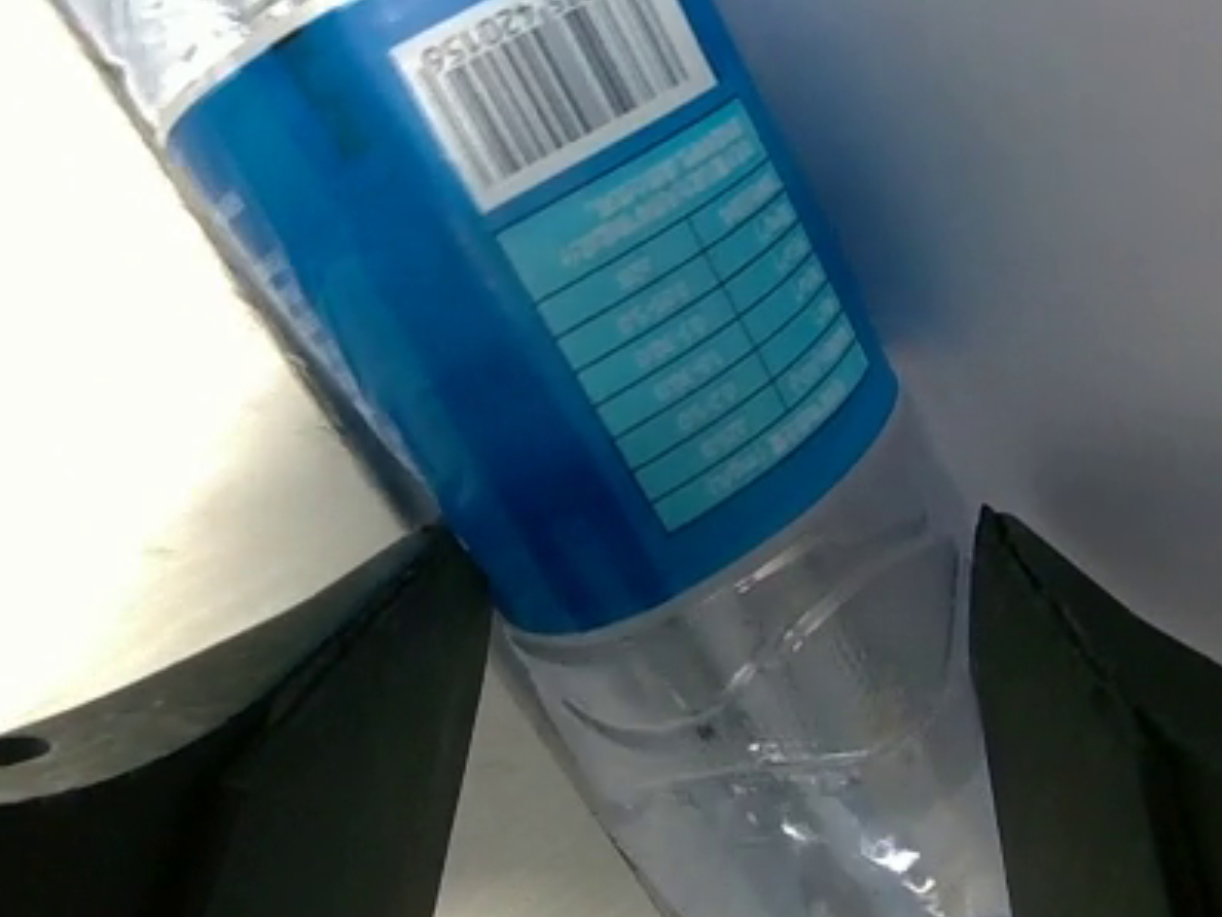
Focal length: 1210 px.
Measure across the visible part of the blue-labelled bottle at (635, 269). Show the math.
Physical size ≈ 5.0 cm
Edge pixels: (379, 437), (793, 167)
Apparent size = √((793 - 379)² + (437 - 167)²) = 494 px
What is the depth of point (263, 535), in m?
0.16
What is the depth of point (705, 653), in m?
0.12
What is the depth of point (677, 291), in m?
0.12
